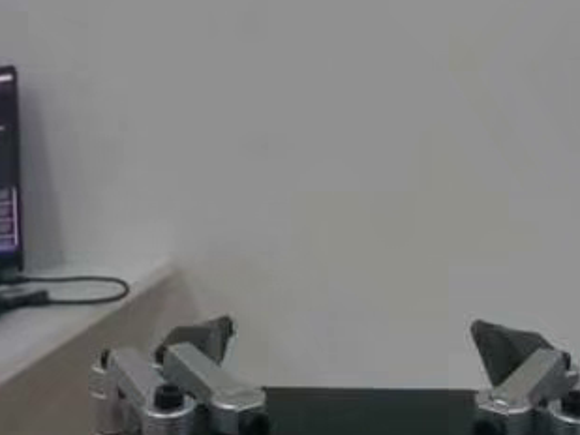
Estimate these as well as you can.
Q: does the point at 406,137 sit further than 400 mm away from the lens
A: Yep.
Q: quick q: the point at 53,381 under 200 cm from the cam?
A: Yep.
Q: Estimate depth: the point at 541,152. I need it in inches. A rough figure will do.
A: 26 in.
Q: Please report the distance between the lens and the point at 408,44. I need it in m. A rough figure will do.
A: 0.68 m.
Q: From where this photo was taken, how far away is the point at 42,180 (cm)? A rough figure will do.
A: 81 cm.
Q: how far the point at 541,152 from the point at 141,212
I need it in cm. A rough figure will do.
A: 48 cm.
